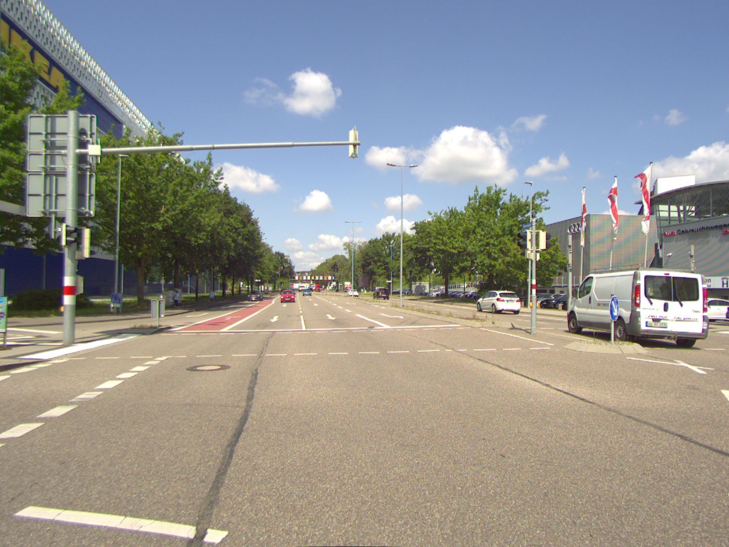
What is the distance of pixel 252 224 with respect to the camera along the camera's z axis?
6422cm

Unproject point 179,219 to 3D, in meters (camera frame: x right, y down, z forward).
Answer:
(-13.74, -3.88, 32.94)

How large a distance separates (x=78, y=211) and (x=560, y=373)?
42.0 feet

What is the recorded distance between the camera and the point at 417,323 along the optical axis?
18.2 meters

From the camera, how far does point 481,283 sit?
50.6m

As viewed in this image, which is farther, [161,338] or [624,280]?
[161,338]

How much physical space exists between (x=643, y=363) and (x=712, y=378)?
4.67 feet

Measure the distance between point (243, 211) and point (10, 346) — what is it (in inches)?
2250

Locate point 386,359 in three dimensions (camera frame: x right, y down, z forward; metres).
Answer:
(0.47, 1.82, 9.86)

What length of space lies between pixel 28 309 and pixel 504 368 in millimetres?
31128

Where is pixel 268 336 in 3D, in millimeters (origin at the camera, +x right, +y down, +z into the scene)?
(-3208, 2020, 14818)

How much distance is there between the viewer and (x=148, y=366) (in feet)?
29.9

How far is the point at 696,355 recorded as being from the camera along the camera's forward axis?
10393 mm

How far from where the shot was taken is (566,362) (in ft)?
30.8

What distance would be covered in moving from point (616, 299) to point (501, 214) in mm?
33899

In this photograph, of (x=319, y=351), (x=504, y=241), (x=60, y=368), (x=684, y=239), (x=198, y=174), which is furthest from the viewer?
(x=684, y=239)

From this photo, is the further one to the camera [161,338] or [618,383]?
[161,338]

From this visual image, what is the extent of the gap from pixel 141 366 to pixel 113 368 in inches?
20.1

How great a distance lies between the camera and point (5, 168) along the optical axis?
20405 mm

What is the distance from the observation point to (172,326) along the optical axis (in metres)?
19.7

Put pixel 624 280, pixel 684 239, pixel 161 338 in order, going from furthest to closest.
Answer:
pixel 684 239 → pixel 161 338 → pixel 624 280

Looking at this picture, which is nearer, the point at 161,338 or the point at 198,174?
the point at 161,338

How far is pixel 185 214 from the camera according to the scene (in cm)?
3333
